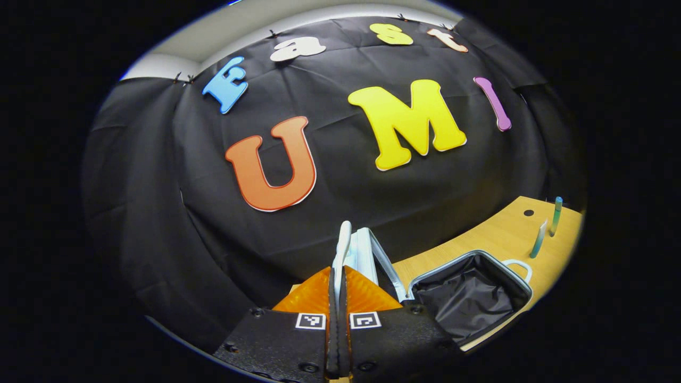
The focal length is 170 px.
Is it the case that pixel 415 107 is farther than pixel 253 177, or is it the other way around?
pixel 253 177

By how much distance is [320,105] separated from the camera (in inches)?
17.27

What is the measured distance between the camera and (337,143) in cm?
44.8

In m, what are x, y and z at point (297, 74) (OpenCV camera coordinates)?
(-0.144, -0.464, 0.427)

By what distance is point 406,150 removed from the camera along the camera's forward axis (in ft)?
1.389

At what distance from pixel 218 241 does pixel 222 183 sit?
0.801 feet

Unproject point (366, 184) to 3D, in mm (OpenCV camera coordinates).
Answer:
(73, -28, 451)

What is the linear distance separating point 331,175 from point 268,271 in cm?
45.2

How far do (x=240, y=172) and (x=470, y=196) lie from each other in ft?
2.435

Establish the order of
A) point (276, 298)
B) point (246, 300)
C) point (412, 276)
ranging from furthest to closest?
1. point (276, 298)
2. point (246, 300)
3. point (412, 276)

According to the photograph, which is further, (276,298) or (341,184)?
(276,298)

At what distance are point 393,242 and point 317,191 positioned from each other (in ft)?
0.931

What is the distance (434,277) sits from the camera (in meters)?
0.313

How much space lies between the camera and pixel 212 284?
0.388 metres

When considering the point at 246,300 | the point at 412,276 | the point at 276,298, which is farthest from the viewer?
the point at 276,298

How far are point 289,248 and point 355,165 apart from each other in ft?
1.156

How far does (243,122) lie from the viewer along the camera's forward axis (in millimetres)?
463

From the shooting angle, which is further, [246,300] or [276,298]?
[276,298]

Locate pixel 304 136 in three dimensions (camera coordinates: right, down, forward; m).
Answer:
(-0.103, -0.187, 0.455)

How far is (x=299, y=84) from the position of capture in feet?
1.429

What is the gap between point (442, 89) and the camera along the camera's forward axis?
379 mm

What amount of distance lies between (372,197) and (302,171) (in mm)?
212

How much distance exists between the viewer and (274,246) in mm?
497
